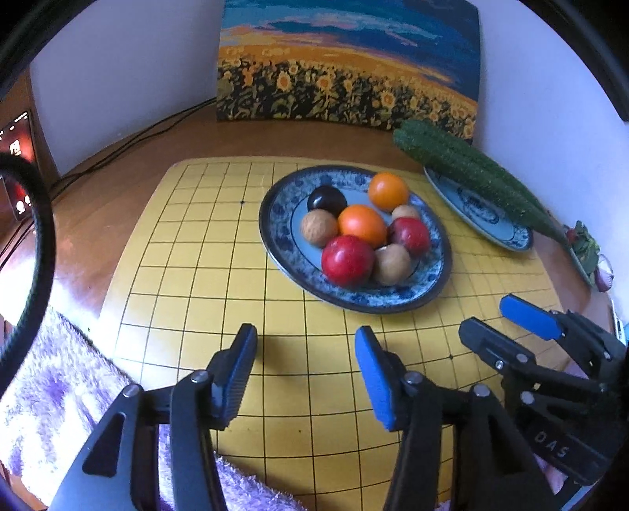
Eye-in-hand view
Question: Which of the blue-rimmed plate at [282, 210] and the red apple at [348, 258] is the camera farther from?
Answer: the blue-rimmed plate

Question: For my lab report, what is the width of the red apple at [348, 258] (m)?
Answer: about 0.029 m

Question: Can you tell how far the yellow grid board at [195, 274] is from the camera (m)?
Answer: about 0.145 m

